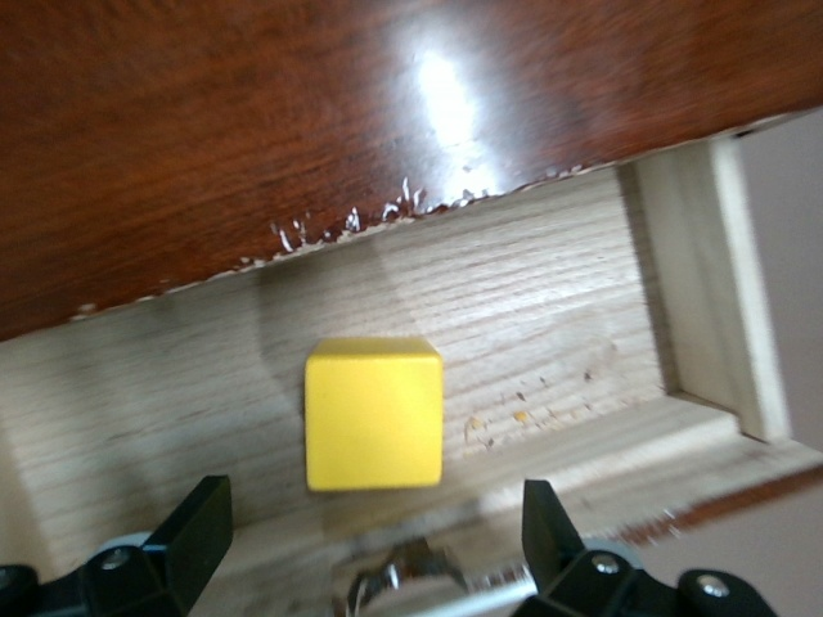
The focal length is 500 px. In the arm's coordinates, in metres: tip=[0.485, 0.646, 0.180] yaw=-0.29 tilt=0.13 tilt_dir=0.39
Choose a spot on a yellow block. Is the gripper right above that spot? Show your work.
Yellow block: pixel (374, 414)
Going straight down, the gripper lands at: (379, 470)
Gap right in the image: about -0.001 m
Gap up in the image: about 0.022 m
Image right, in the arm's axes = (cos(yaw), sin(yaw)) = (cos(-0.29), sin(-0.29)) = (0.958, -0.286)
Image up, in the arm's axes = (-sin(yaw), cos(yaw)) = (0.286, 0.958)
Move = gap right * image right + gap up * image up = -0.001 * (0.958, -0.286) + 0.022 * (0.286, 0.958) = (0.005, 0.021) m
Goal = tip + move = (0.485, 0.646) + (0.005, 0.021) = (0.490, 0.667) m
Length of the move = sqrt(0.005^2 + 0.021^2) = 0.022 m
Lined up (within 0.02 m)? 0.022 >= 0.02, so no
